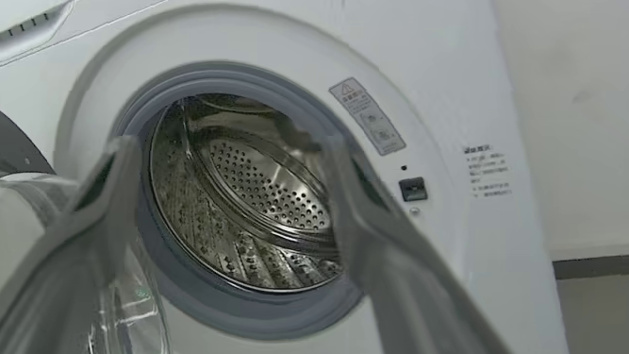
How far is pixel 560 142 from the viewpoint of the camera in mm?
1012

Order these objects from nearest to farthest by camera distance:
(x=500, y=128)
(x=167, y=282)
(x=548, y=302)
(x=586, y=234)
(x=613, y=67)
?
(x=500, y=128) → (x=548, y=302) → (x=167, y=282) → (x=613, y=67) → (x=586, y=234)

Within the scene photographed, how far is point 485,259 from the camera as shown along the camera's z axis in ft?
1.523

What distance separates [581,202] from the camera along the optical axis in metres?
1.043

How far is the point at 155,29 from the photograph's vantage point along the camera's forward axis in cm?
47.0

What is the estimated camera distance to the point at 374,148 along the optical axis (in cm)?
46.7

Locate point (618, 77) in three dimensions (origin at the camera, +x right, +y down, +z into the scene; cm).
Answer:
(54.9, -18.5, 94.2)

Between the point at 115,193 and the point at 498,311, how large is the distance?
45.8 centimetres

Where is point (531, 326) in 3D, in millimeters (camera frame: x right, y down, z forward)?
(192, 133, 481)

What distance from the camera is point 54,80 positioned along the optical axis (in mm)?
514

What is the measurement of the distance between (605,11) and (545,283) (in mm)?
670

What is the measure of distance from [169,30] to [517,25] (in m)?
0.729

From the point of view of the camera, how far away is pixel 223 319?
0.611 meters

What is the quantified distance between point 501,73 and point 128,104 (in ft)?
1.278

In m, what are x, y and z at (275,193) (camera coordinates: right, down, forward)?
(-0.081, 0.031, 0.945)

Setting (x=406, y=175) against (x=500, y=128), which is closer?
(x=500, y=128)

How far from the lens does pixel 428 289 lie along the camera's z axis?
7.5 centimetres

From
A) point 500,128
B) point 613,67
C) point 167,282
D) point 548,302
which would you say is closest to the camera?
point 500,128

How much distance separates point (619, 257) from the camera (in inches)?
41.73

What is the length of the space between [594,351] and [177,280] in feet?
2.346

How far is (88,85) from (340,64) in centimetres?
30.9

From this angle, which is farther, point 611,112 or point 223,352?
point 611,112

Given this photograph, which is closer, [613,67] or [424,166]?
[424,166]
